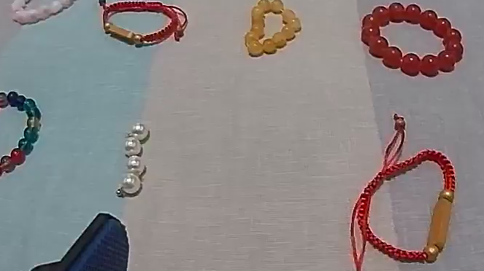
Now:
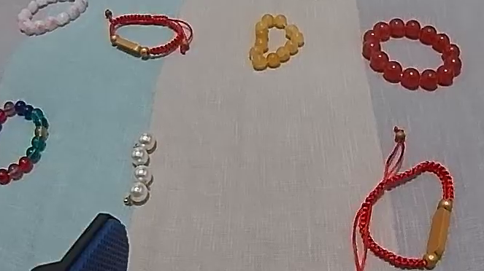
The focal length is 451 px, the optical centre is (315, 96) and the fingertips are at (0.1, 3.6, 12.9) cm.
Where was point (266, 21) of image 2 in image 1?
[262, 6]
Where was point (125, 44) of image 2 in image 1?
[119, 31]
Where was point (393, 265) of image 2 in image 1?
[392, 258]
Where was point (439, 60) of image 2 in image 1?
[440, 45]
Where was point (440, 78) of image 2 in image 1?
[441, 64]
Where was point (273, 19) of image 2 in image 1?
[269, 4]
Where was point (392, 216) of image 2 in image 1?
[391, 207]
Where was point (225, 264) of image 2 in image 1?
[219, 258]
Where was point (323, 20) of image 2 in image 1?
[320, 4]
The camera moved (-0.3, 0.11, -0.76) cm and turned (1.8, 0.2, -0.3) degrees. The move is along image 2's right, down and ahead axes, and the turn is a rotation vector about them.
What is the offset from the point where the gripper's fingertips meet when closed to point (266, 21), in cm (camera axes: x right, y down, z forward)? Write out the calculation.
In image 1: (262, 6)
Lens distortion: small
Corrected for the turn = (262, 6) rotated by (-1.8, -0.2, 0.3) degrees = (261, 20)
Parallax in x = 261 − 266 = -5 px, too small to triangulate
Depth ≈ 35.2 cm
Right of the camera ≈ -3.9 cm
Down from the camera ≈ -6.0 cm
Offset = (right, down, depth) − fingertips = (-3.9, -6.0, 35.2) − (0.1, 3.6, 12.9) = (-4.0, -9.6, 22.3) cm
Between the fingers? no
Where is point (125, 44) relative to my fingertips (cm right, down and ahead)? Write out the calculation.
In image 1: (119, 31)
Lens distortion: too large to triangulate
Depth ≈ 32.8 cm
Right of the camera ≈ -14.8 cm
Down from the camera ≈ -4.1 cm
Offset = (right, down, depth) − fingertips = (-14.8, -4.1, 32.8) − (0.1, 3.6, 12.9) = (-14.9, -7.7, 19.9) cm
Between the fingers? no
